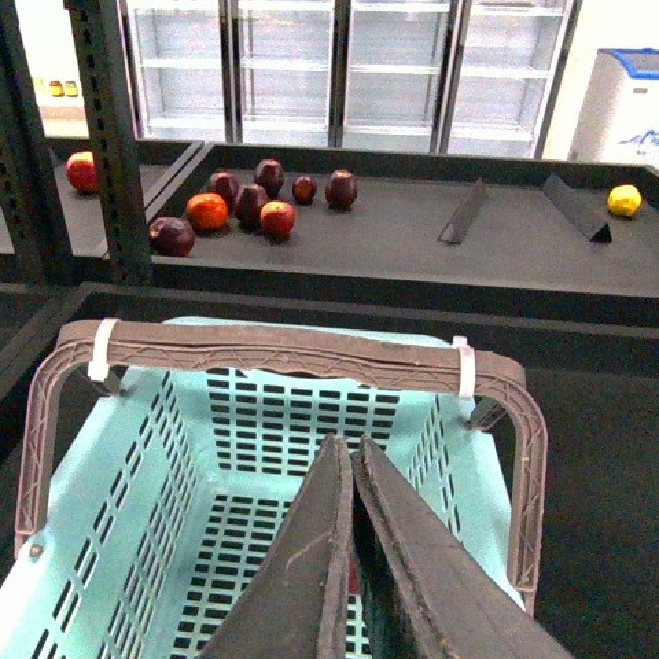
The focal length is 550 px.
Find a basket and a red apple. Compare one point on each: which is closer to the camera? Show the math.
Basket: at (150, 532), depth ≈ 45.7 cm
Red apple: at (278, 213), depth ≈ 114.0 cm
Depths: 45.7 < 114.0
Closer: basket
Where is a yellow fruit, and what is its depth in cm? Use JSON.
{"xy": [625, 198], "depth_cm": 126.9}
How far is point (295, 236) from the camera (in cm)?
118.2
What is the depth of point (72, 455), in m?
0.36
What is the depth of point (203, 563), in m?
0.52
